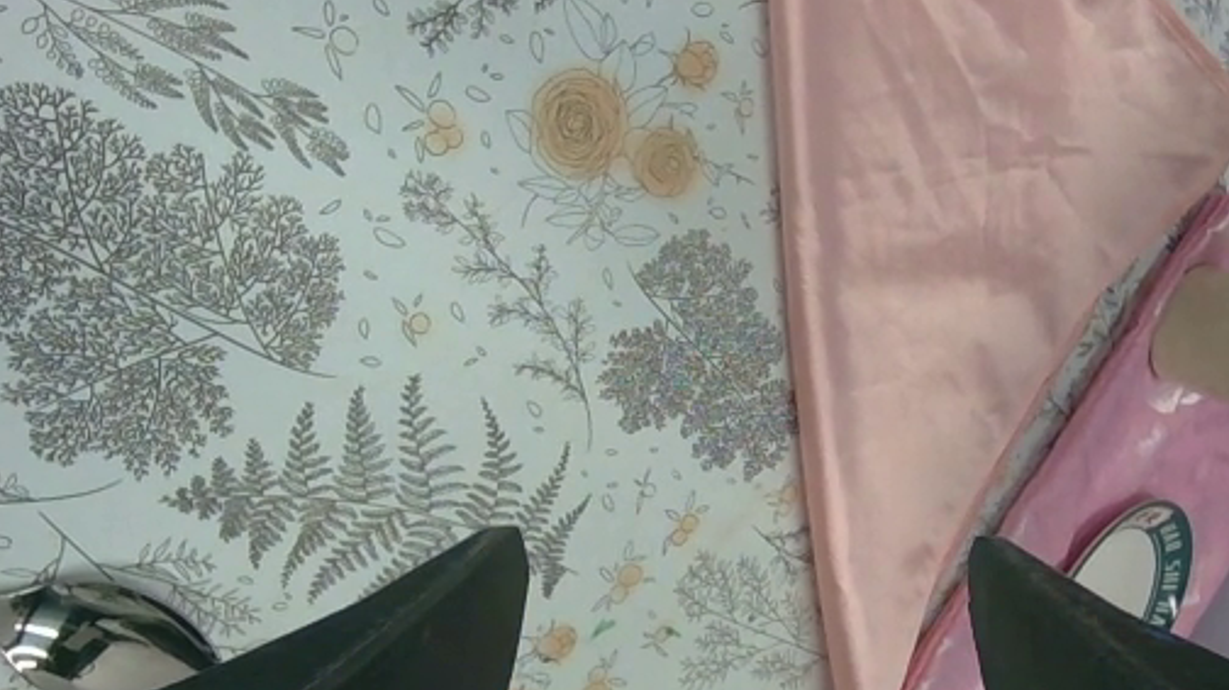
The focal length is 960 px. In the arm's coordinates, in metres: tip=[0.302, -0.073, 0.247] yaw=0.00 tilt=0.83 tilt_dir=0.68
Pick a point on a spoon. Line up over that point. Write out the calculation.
Spoon: at (96, 647)
Spot straight below the gripper: (297, 286)
Error right in the picture: about -0.080 m
Error up in the picture: about -0.096 m
Picture right, in the arm's axes = (cos(yaw), sin(yaw)) = (cos(0.00), sin(0.00)) = (1.000, 0.000)
Picture up, in the arm's axes = (-sin(yaw), cos(yaw)) = (0.000, 1.000)
Move = error right * picture right + error up * picture up = -0.080 * (1.000, 0.000) + (-0.096) * (0.000, 1.000) = (-0.080, -0.096) m
Target = tip + move = (0.302, -0.073) + (-0.080, -0.096) = (0.222, -0.169) m
Length of the move = sqrt((-0.080)^2 + (-0.096)^2) = 0.125 m
Lined up already (within 0.02 m)? 0.125 >= 0.02, so no
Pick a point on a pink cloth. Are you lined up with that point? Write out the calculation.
Pink cloth: at (1001, 110)
Spot straight below the gripper: (297, 286)
Error right in the picture: about 0.343 m
Error up in the picture: about 0.042 m
Picture right, in the arm's axes = (cos(yaw), sin(yaw)) = (cos(0.00), sin(0.00)) = (1.000, 0.000)
Picture up, in the arm's axes = (-sin(yaw), cos(yaw)) = (0.000, 1.000)
Move = error right * picture right + error up * picture up = 0.343 * (1.000, 0.000) + 0.042 * (0.000, 1.000) = (0.343, 0.042) m
Target = tip + move = (0.302, -0.073) + (0.343, 0.042) = (0.645, -0.031) m
Length of the move = sqrt(0.343^2 + 0.042^2) = 0.346 m
Lined up (within 0.02 m)? 0.346 >= 0.02, so no
